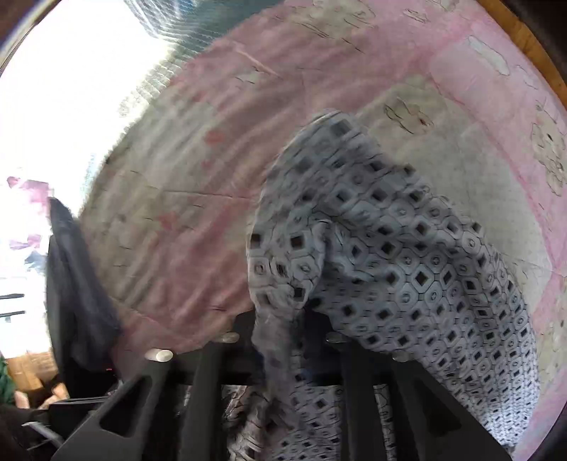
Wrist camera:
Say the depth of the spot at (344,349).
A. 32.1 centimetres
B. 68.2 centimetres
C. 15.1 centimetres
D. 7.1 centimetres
D

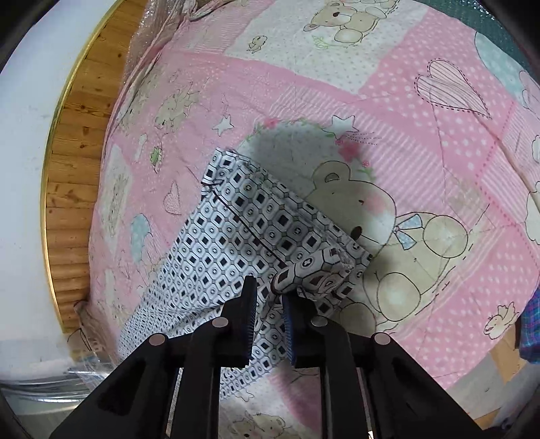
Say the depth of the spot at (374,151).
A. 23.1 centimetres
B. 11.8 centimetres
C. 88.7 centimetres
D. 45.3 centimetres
B

